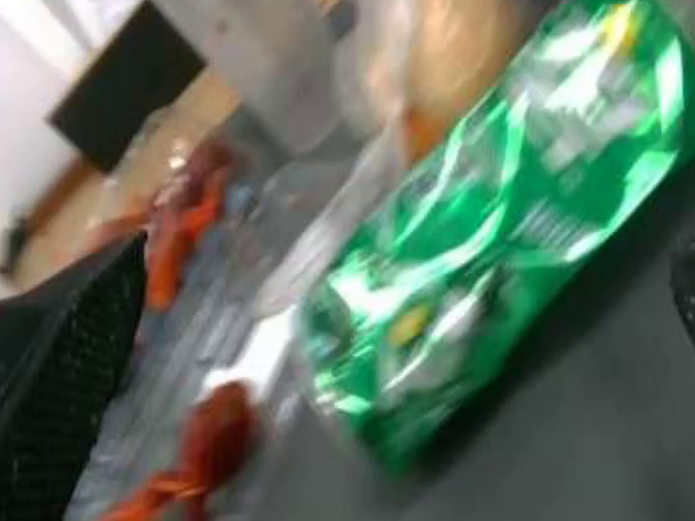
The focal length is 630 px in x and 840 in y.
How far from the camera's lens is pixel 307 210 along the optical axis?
0.38 meters

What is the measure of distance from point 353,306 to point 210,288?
19.1 cm

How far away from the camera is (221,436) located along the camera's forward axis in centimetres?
29.9

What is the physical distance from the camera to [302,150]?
409mm

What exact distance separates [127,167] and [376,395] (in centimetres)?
54.2

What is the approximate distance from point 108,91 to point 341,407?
1.783 ft

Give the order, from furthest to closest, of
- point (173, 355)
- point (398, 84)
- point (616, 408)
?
point (173, 355)
point (398, 84)
point (616, 408)

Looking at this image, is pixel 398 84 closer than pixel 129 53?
Yes

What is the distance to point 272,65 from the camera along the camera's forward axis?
37.9cm

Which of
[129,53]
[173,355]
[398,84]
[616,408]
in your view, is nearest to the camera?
[616,408]

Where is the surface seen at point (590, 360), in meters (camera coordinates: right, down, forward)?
(0.081, 0.025, 0.210)

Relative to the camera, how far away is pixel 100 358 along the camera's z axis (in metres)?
0.10

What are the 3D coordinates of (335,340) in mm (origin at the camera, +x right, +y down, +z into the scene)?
(-4, 21, 219)

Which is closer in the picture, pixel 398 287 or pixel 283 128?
pixel 398 287

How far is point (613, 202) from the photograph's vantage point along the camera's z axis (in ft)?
0.64

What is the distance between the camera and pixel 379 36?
293 mm

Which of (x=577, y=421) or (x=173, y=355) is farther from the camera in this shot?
(x=173, y=355)

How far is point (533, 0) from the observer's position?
330 millimetres

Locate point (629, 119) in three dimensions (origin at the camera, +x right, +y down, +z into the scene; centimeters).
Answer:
(8.6, -3.2, 19.0)

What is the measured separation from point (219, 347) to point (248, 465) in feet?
0.26

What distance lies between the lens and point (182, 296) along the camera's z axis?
38.9 centimetres

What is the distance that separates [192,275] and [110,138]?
35.8cm
